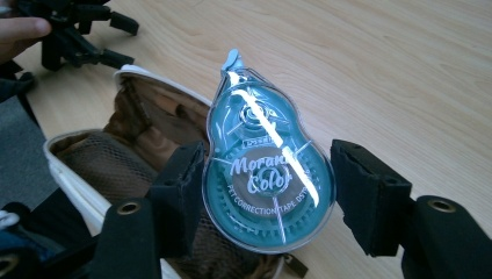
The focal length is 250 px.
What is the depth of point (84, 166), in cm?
21.6
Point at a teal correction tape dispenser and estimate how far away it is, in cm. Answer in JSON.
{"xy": [268, 179], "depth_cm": 7.7}
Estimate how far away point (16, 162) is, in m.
1.152
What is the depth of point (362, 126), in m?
0.271
